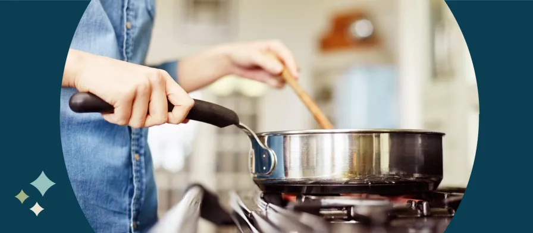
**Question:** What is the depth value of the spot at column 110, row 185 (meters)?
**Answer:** 0.83

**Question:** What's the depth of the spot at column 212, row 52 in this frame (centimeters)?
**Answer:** 94

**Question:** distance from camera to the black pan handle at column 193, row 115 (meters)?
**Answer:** 0.77

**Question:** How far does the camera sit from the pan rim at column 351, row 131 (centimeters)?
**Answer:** 78

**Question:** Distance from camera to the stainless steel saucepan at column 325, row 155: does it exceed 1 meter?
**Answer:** No.

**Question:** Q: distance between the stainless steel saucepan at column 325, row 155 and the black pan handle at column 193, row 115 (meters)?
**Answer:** 0.15

